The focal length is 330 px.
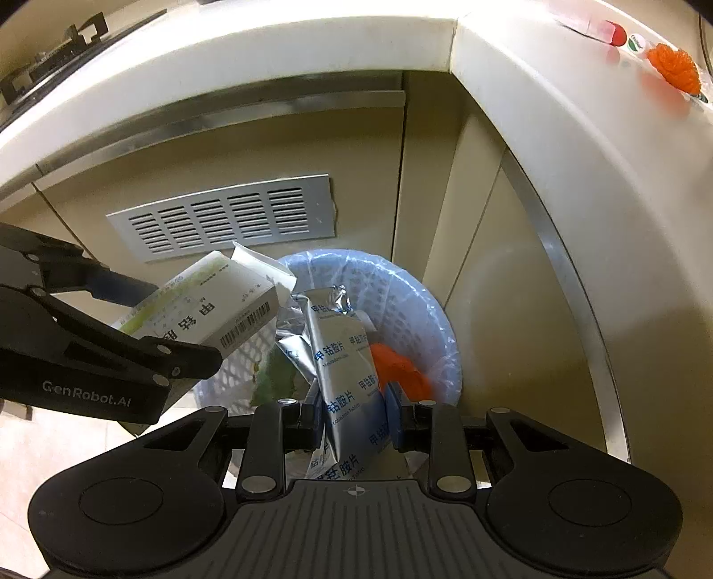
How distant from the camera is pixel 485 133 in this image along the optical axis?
0.180 meters

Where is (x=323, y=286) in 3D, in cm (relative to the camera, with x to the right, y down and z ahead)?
(-2.7, -1.8, 35.8)

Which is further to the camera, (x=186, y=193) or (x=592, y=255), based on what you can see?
(x=186, y=193)

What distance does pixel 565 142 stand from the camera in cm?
8.2

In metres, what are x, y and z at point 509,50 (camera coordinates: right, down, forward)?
(0.071, -0.112, 0.104)

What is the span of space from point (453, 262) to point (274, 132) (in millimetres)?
182

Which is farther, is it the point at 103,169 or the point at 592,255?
the point at 103,169

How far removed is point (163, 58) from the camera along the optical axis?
0.131m

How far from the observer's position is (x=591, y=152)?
0.239 ft

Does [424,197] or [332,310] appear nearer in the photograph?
[332,310]

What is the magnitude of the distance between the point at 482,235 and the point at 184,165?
0.232 metres

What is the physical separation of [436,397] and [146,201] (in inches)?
12.37

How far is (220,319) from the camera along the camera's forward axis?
0.574ft

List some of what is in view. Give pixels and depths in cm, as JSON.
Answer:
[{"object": "foil packet", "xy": [343, 356], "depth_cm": 13.7}, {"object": "cabinet fronts", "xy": [513, 290], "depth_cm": 17.6}]

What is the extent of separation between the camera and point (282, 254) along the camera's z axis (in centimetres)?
34.2

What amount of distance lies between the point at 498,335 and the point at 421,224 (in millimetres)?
152

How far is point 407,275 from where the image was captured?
0.321m

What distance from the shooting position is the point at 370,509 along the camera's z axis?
50mm
